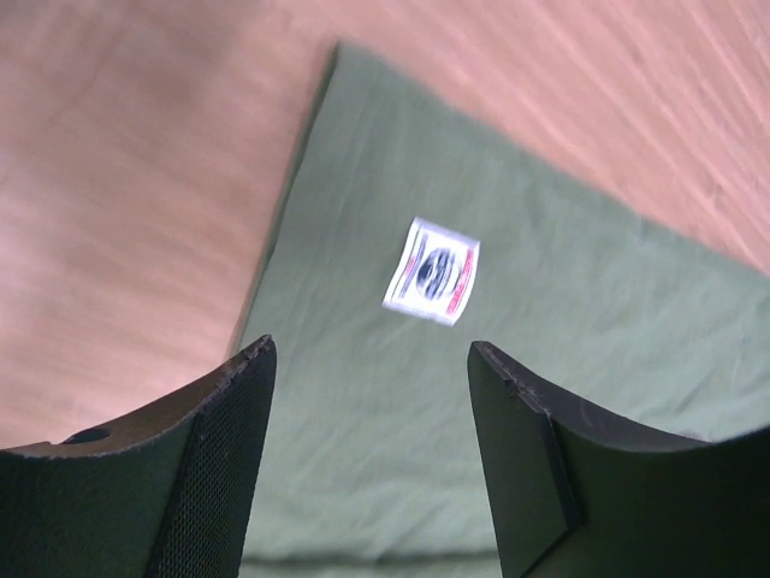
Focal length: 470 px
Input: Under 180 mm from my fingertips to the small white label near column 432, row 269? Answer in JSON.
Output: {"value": true}
